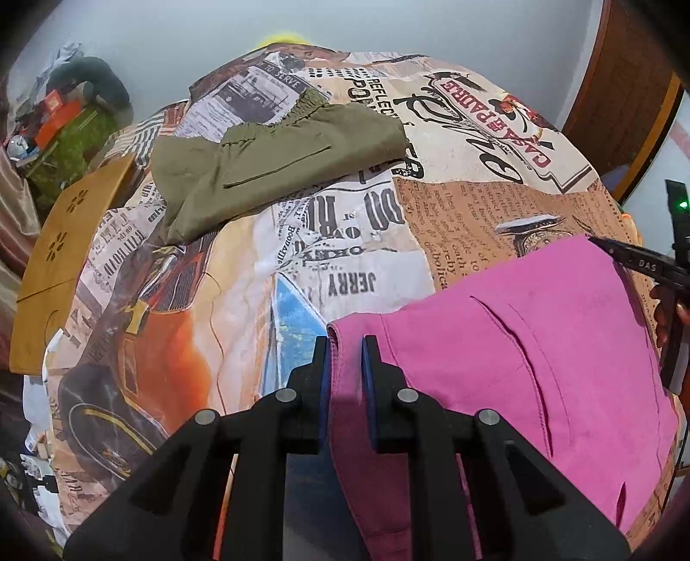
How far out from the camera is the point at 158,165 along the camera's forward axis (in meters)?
0.26

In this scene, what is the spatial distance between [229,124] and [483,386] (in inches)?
19.08

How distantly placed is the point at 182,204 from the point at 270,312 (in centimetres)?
19.8

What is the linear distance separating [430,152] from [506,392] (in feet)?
0.87

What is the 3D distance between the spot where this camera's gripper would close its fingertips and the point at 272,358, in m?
0.04

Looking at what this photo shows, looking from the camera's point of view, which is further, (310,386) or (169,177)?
(169,177)

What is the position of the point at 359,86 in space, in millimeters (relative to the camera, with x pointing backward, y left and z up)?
(-397, -23, 354)

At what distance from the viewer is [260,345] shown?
0.14 metres

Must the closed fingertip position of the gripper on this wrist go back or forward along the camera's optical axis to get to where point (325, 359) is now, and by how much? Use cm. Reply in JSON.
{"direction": "back", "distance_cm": 3.6}

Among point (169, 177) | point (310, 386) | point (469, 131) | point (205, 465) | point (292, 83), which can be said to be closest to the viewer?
point (205, 465)

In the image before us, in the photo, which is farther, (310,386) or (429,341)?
(429,341)

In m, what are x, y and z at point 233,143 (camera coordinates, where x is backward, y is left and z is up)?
(-0.298, 0.150, 0.180)

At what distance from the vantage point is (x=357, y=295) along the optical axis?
0.526 ft

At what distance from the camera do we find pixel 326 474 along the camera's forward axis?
0.294ft

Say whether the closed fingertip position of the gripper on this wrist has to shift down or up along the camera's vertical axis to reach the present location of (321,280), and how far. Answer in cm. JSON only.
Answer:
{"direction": "up", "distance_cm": 3.3}

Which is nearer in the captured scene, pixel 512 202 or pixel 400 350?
pixel 400 350

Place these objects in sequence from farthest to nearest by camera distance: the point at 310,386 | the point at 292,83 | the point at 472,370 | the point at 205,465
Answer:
the point at 292,83, the point at 472,370, the point at 310,386, the point at 205,465

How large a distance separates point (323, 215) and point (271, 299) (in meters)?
0.10

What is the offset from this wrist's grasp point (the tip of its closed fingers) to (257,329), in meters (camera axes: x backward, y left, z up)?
(-0.019, 0.053, 0.004)

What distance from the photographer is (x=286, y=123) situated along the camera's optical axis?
1.001ft

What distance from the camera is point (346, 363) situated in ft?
0.35

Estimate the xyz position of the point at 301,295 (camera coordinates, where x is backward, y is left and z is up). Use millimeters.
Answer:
(-159, 27, -10)

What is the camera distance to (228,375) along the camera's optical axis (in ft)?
0.46

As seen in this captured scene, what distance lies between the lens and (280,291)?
0.16 metres

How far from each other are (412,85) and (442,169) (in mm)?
278

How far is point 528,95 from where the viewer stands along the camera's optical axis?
4.000 ft

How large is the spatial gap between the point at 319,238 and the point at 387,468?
0.553ft
